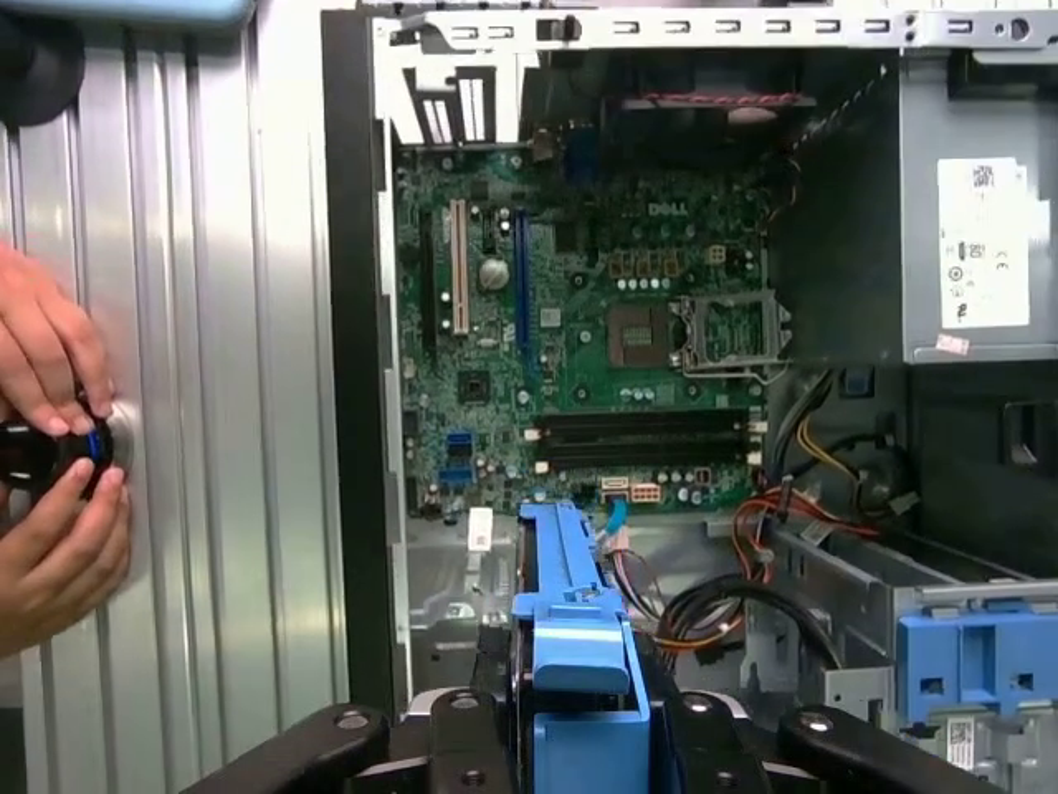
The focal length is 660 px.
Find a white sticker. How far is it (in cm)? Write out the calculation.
Pixel: (986, 214)
Edges: (982, 158), (985, 325)
Size in pixels = √((985 - 982)² + (325 - 158)²) = 167 px
True size ≈ 7.7 cm
Distance = focal length · true size / size in pixels = 660 · 7.7 / 167 = 30.4 cm
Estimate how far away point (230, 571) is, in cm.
45.0
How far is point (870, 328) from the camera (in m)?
0.33
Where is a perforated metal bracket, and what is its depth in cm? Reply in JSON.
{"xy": [810, 25], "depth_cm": 27.9}
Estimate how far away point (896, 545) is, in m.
0.40
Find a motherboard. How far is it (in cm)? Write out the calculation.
Pixel: (592, 331)
Edges: (586, 177), (593, 505)
Size in pixels = √((593 - 586)² + (505 - 177)²) = 328 px
True size ≈ 21.6 cm
Distance = focal length · true size / size in pixels = 660 · 21.6 / 328 = 43.5 cm
